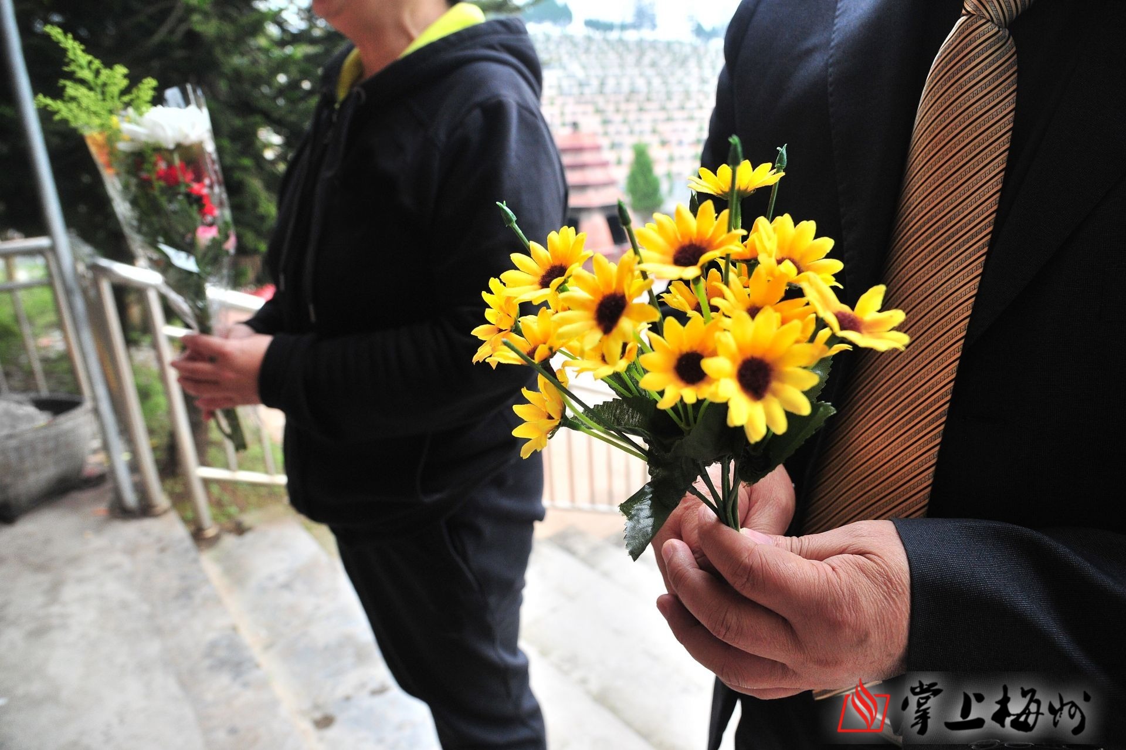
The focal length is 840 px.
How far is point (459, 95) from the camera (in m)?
1.062
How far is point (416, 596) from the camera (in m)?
1.219
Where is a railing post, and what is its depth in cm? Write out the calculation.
Position in the image: (178, 419)
Opposite edges: (149, 289), (207, 536)
Apparent size = √((207 − 149)² + (536 − 289)²) = 254 px
Real size ≈ 66.3 cm
Distance from the camera = focal length × real size ÷ apparent size = 840 × 66.3 ÷ 254 = 219.3 cm
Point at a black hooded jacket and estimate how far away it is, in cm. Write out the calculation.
Position in the image: (407, 280)
Opposite edges: (362, 528), (456, 33)
Apparent size = √((456 − 362)² + (528 − 33)²) = 504 px
Real size ≈ 66.0 cm
Distance from the camera = focal length × real size ÷ apparent size = 840 × 66.0 ÷ 504 = 110.0 cm
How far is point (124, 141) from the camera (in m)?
1.194
